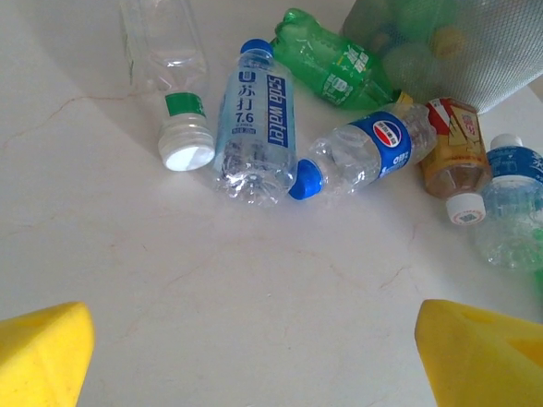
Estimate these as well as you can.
Prompt: Plotting raw top-origin pixel (x, y) centers on a standard y-up chart, which point sits nearer the chart's bottom, the Pepsi bottle at (368, 153) or the green bottle at (331, 56)?
[A] the Pepsi bottle
[B] the green bottle
Response: B

Prompt: If the picture stays fixed, which way must the frame move to put the blue-labelled bottle at (511, 204) in the centre, right or left?
[A] right
[B] left
Response: A

Prompt: A cursor meant for the blue-labelled bottle at (511, 204) was placed on the Pepsi bottle at (368, 153) by mistake. Which direction, as seen in this photo, corrects it: left or right?
[A] right
[B] left
Response: A

Prompt: Should someone who says the Pepsi bottle at (368, 153) appears left of the gripper in the wrist camera view be corrected?
[A] no
[B] yes
Response: B

Prompt: Does dragging the brown tea bottle at (455, 149) leftward take it away from the middle of the image?
[A] no
[B] yes
Response: A

